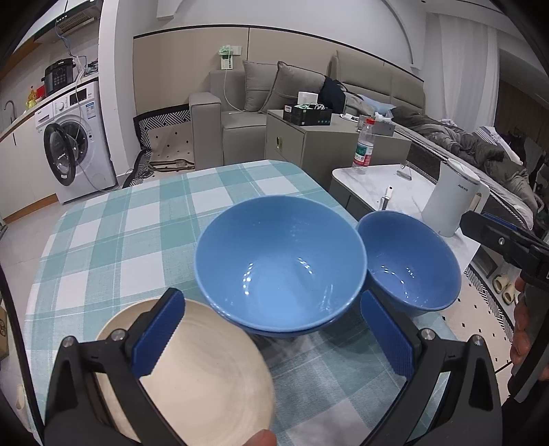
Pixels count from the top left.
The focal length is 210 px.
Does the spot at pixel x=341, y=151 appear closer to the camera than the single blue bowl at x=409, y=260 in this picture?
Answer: No
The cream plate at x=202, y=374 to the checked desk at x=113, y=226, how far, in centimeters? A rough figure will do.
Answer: Just about 34 centimeters.
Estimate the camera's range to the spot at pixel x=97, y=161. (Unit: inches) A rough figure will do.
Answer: The spot at pixel x=97, y=161 sits about 42 inches away.
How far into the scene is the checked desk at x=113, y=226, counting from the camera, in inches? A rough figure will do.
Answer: Looks like 13 inches.
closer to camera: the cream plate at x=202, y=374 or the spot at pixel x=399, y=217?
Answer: The closer one is the cream plate at x=202, y=374.
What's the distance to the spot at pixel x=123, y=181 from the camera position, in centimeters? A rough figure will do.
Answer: Around 127 centimeters.
